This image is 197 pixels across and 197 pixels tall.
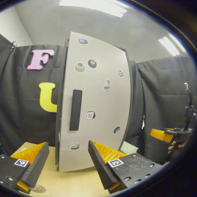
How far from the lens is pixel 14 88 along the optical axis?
0.55 metres

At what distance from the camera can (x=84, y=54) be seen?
15.52 inches

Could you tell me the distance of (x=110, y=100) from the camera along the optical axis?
46.3 centimetres

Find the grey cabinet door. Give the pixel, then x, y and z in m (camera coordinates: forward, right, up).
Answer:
(96, 104), at (0.416, -0.009, -0.030)

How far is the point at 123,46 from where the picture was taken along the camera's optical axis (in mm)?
1798

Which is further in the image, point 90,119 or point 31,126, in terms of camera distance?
point 31,126

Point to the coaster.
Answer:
(40, 188)

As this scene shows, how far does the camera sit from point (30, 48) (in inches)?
25.99

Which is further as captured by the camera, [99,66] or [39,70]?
[39,70]

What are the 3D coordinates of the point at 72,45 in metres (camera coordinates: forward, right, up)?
(0.363, -0.109, 0.320)

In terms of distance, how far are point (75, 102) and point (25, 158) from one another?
0.30 m

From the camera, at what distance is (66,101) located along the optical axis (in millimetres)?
344

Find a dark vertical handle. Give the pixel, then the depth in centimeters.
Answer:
[75,110], 34.6 centimeters

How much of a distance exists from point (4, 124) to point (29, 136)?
312 mm

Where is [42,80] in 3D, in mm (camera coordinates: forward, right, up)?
(702, -532, 208)

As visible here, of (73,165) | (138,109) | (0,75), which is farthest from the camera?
(138,109)

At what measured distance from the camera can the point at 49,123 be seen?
0.68m

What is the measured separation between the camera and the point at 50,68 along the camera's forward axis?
765mm

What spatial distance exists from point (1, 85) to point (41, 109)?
564 mm

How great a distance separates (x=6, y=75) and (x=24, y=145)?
89.3cm
